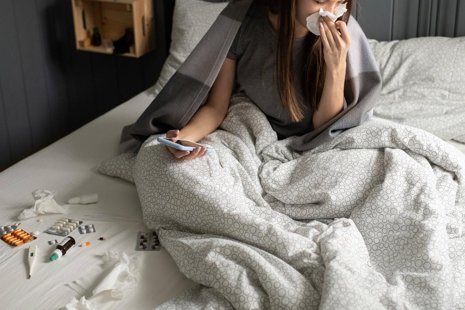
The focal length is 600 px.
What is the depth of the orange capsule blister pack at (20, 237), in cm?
146.9
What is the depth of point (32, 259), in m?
1.383
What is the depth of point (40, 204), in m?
1.593
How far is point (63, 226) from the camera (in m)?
1.510
